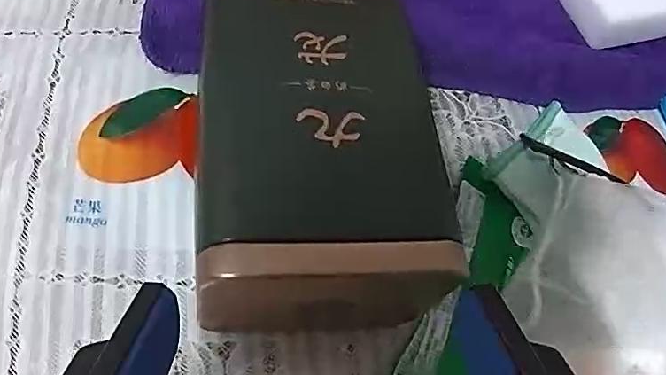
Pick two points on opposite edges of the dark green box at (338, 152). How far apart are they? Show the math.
True size ≈ 7.7 cm
Endpoints: (197, 152), (442, 152)
Size in the image = 442 - 197 = 245 px
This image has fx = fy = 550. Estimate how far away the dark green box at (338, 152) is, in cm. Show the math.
Depth = focal length × true size / size in the image = 550 × 7.7 / 245 = 17.3 cm
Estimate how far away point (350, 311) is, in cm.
17.5
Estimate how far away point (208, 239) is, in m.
0.145
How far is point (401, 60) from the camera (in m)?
0.191
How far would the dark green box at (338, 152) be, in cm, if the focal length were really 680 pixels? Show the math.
Depth = focal length × true size / size in the image = 680 × 7.7 / 245 = 21.4 cm
